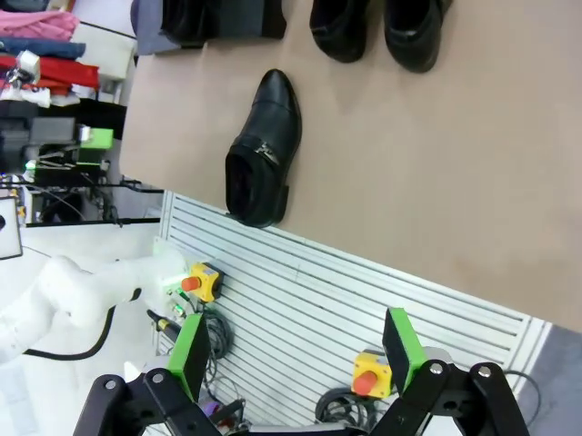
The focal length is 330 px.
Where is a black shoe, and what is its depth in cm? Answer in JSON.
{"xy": [259, 158], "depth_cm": 49.8}
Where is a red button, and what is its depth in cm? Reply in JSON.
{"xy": [365, 383], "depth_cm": 54.4}
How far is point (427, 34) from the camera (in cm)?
34.3
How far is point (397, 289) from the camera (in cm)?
60.2
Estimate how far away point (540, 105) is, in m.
0.333
